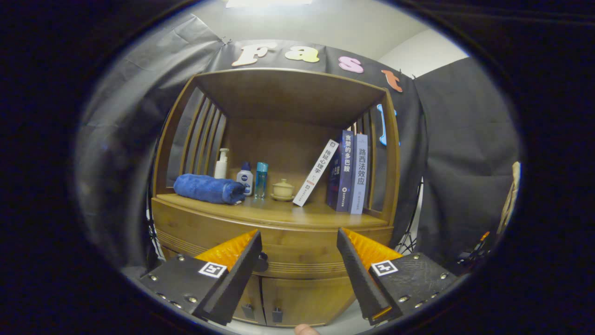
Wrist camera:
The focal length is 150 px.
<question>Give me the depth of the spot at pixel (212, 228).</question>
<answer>The camera is 229mm from the spot at pixel (212, 228).</answer>
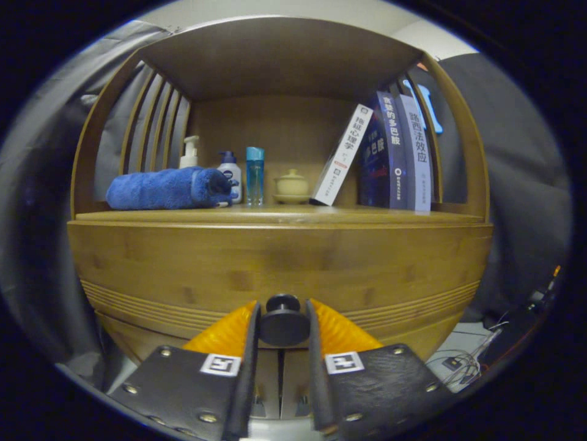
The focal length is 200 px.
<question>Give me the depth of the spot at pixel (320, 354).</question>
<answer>The camera is 71mm from the spot at pixel (320, 354).</answer>
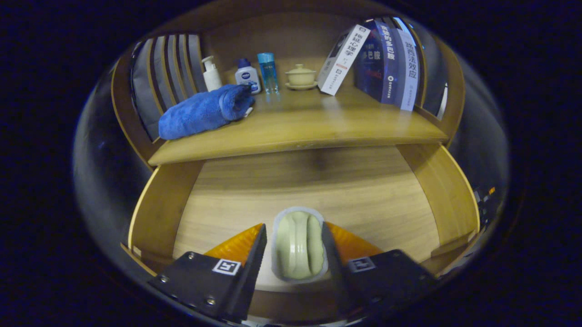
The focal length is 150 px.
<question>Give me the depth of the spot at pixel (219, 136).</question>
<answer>The camera is 192mm from the spot at pixel (219, 136).</answer>
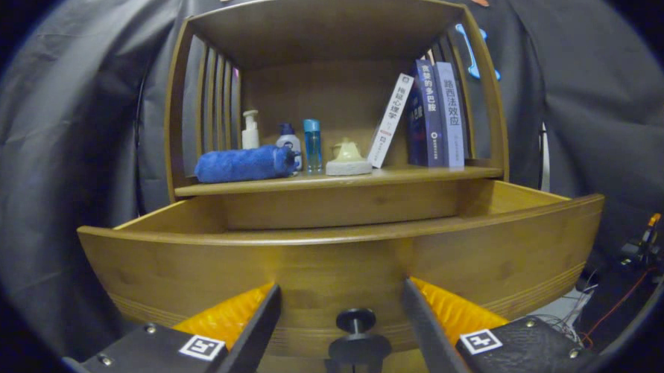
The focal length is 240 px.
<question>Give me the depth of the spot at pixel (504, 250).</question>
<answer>The camera is 142mm from the spot at pixel (504, 250).</answer>
